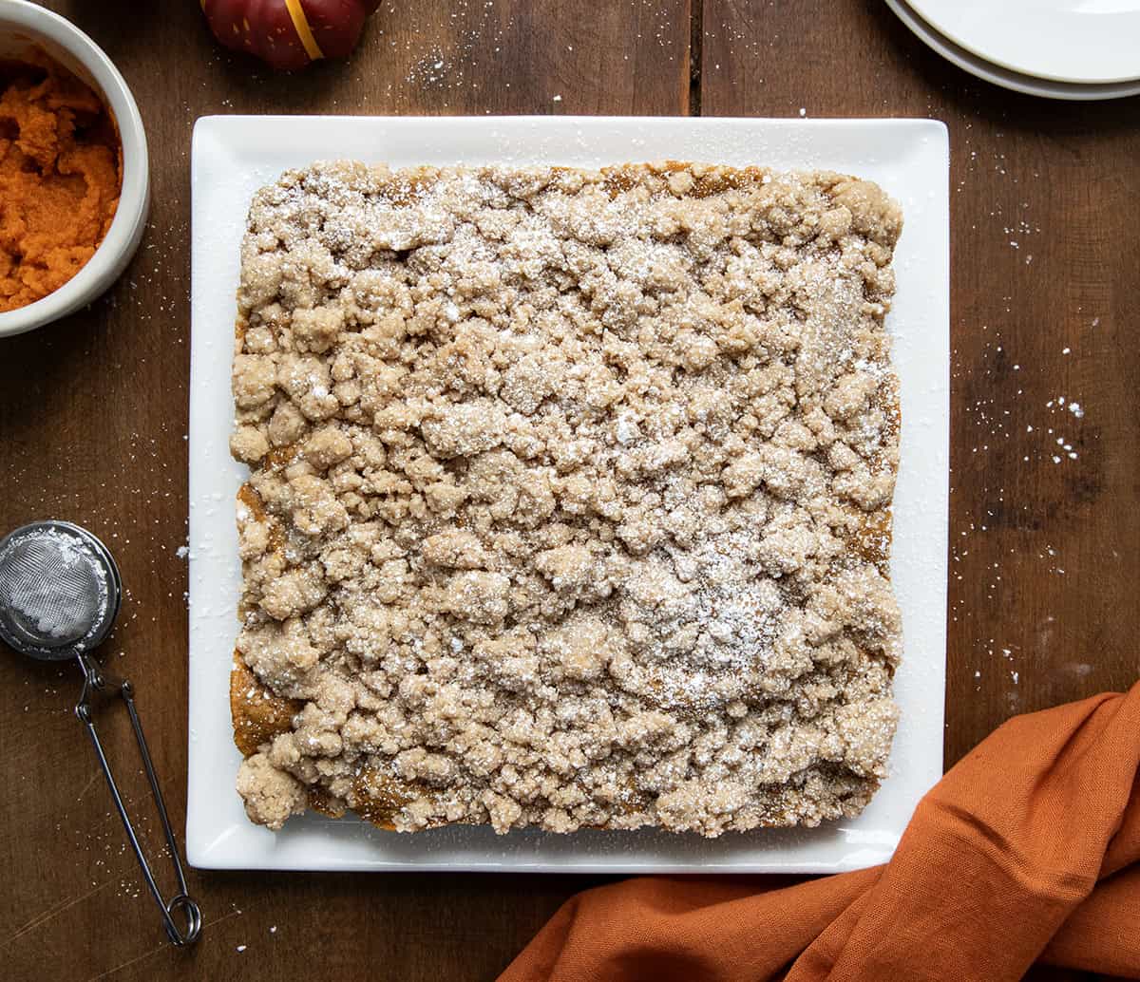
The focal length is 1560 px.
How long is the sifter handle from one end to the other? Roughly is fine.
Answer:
around 110 mm
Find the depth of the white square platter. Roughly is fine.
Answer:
around 543 mm
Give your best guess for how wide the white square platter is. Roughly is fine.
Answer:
around 302 mm
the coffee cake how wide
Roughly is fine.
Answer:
around 236 mm
